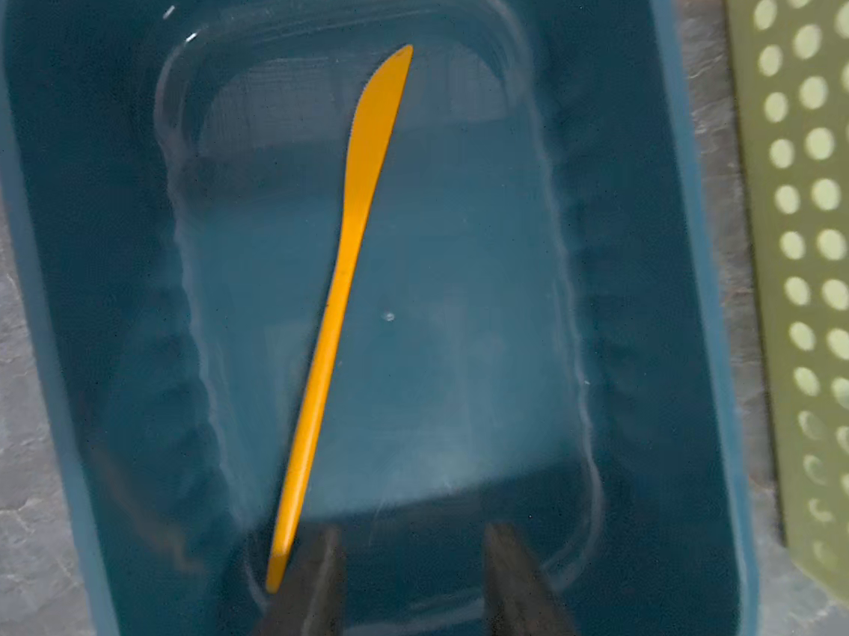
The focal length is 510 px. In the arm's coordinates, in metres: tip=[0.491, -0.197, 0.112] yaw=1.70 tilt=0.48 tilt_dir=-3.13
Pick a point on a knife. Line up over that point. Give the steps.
Knife: pixel (338, 294)
Going straight down, the gripper lands at: (384, 420)
Offset right in the picture ~ -0.017 m
Offset up in the picture ~ 0.043 m
Picture right, in the arm's axes = (cos(yaw), sin(yaw)) = (cos(1.70), sin(1.70)) = (-0.129, 0.992)
Picture up, in the arm's axes = (-sin(yaw), cos(yaw)) = (-0.992, -0.129)
Move = offset right * picture right + offset up * picture up = -0.017 * (-0.129, 0.992) + 0.043 * (-0.992, -0.129) = (-0.040, -0.022) m
Target = tip + move = (0.491, -0.197) + (-0.040, -0.022) = (0.451, -0.219) m
Distance to move = sqrt((-0.040)**2 + (-0.022)**2) = 0.046 m
Lined up before the move (within 0.02 m)? 0.046 >= 0.02, so no
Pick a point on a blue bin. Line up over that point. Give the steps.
Blue bin: pixel (67, 140)
Going straight down, the gripper lands at: (384, 420)
Offset right in the picture ~ -0.086 m
Offset up in the picture ~ 0.084 m
Picture right, in the arm's axes = (cos(yaw), sin(yaw)) = (cos(1.70), sin(1.70)) = (-0.129, 0.992)
Picture up, in the arm's axes = (-sin(yaw), cos(yaw)) = (-0.992, -0.129)
Move = offset right * picture right + offset up * picture up = -0.086 * (-0.129, 0.992) + 0.084 * (-0.992, -0.129) = (-0.072, -0.096) m
Target = tip + move = (0.491, -0.197) + (-0.072, -0.096) = (0.419, -0.293) m
Distance to move = sqrt((-0.072)**2 + (-0.096)**2) = 0.120 m
Lined up before the move (within 0.02 m)? 0.120 >= 0.02, so no
